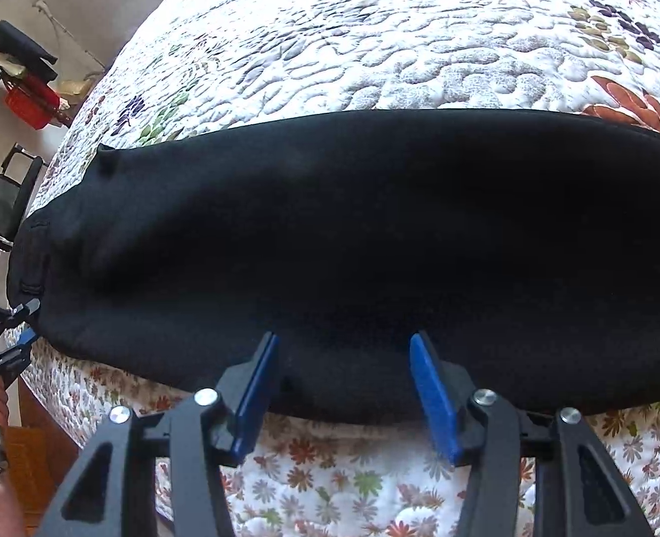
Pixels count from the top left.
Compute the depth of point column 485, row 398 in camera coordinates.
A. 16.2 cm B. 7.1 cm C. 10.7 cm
B
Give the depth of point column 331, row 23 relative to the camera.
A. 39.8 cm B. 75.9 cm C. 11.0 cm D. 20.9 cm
D
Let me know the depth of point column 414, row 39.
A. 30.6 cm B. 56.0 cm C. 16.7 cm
C
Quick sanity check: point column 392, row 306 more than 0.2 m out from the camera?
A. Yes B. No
B
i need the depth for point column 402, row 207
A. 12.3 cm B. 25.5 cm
A
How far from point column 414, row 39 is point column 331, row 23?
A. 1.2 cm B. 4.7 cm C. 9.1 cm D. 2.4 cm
C
